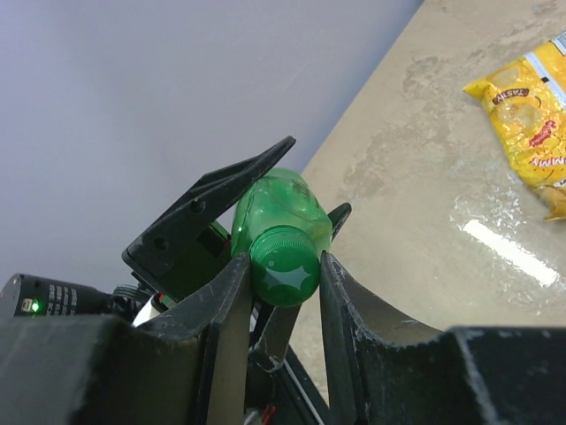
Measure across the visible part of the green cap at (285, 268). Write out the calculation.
Real size ≈ 3.2 cm
Edges: (282, 227), (289, 306)
Apparent size = √((289 − 282)² + (306 − 227)²) = 79 px
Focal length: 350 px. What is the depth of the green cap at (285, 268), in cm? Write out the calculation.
Depth = focal length × real size ÷ apparent size = 350 × 3.2 ÷ 79 = 14.2 cm
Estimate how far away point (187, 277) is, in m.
0.194
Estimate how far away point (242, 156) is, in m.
0.672
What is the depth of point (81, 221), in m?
0.591
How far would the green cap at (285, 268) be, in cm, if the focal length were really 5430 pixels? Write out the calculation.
Depth = focal length × real size ÷ apparent size = 5430 × 3.2 ÷ 79 = 219.9 cm
